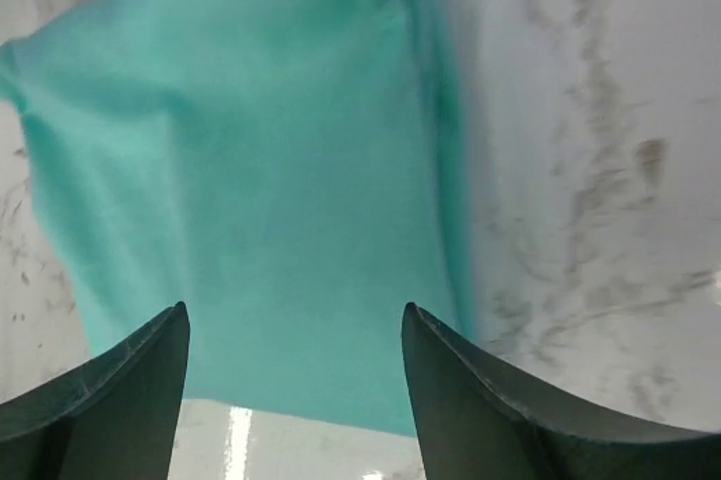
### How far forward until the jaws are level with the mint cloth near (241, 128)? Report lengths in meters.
Around 0.091 meters.

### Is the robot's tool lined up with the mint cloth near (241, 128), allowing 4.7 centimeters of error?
Yes.

